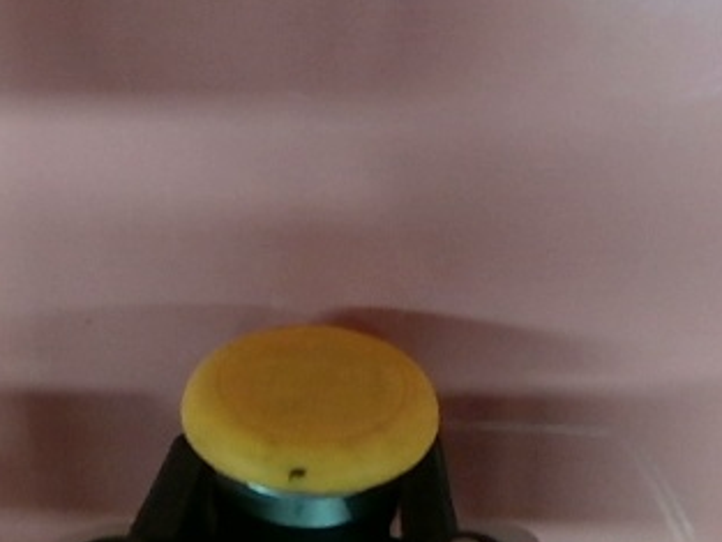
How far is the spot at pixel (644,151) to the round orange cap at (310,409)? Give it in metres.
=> 0.070 m
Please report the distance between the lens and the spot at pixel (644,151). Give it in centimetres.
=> 14.9 cm
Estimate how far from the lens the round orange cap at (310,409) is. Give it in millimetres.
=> 139 mm
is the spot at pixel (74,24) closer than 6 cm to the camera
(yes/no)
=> no
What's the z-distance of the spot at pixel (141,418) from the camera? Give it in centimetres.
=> 17.6 cm
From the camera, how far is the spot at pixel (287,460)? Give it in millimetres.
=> 129 mm
